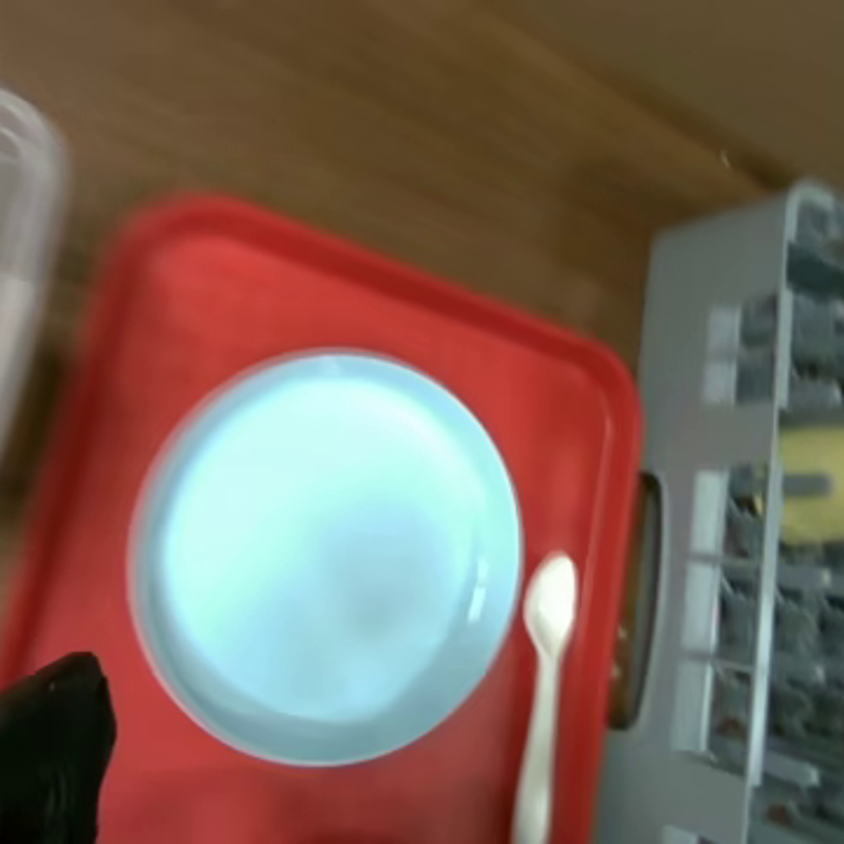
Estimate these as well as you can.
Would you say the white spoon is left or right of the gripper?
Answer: right
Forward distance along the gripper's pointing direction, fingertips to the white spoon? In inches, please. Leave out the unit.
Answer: 10.2
